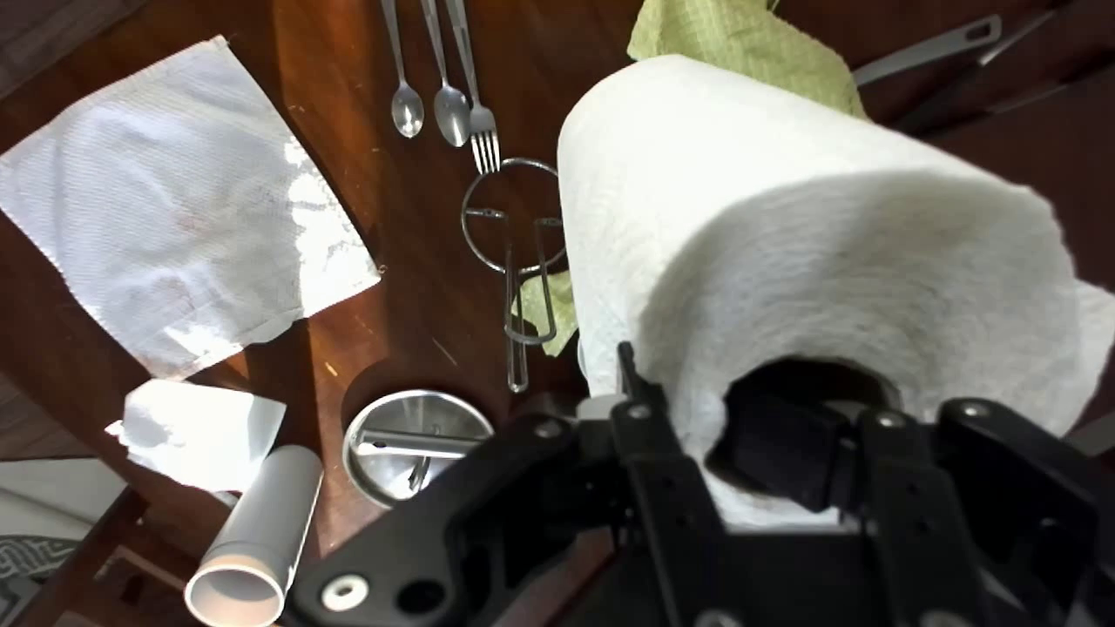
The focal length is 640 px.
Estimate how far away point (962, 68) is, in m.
0.663
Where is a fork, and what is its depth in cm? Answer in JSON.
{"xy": [482, 120], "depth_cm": 62.7}
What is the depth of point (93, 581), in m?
0.806
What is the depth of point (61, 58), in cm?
57.4
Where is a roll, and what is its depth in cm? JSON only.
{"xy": [238, 586], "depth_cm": 64.2}
